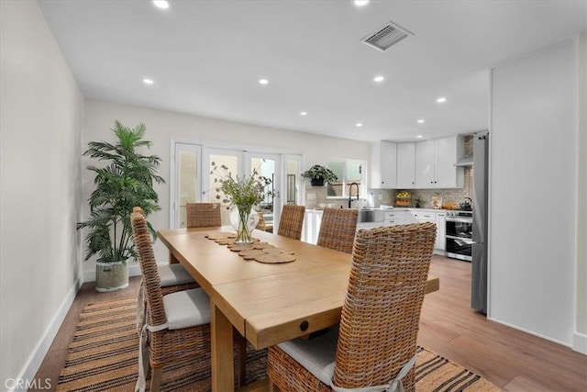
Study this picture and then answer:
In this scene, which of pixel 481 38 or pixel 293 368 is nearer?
pixel 293 368

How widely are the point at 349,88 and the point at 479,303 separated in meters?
2.62

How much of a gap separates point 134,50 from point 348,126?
3504 millimetres

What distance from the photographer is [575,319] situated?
6.98 ft

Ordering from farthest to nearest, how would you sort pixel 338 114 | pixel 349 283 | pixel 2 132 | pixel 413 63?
1. pixel 338 114
2. pixel 413 63
3. pixel 2 132
4. pixel 349 283

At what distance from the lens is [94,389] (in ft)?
5.45

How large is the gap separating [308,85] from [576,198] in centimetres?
255

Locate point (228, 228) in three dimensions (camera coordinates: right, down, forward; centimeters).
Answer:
(-72, 36, 318)

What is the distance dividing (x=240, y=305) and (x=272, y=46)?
2.10 meters

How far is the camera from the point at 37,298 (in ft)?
6.39

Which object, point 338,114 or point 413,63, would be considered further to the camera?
point 338,114

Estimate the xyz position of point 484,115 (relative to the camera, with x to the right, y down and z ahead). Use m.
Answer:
(2.88, -1.21, 4.27)

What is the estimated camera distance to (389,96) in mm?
3525

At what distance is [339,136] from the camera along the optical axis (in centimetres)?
595

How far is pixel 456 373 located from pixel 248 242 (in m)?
1.64

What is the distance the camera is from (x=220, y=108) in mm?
4023

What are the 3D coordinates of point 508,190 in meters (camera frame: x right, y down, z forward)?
(1.91, -0.05, 2.52)

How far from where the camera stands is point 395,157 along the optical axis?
646 centimetres

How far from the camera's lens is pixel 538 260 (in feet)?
7.65

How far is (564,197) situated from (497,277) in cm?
86

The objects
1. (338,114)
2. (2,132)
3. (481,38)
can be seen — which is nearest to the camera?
(2,132)

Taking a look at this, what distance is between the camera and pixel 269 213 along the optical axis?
520 centimetres

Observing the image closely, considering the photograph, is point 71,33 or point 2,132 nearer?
point 2,132
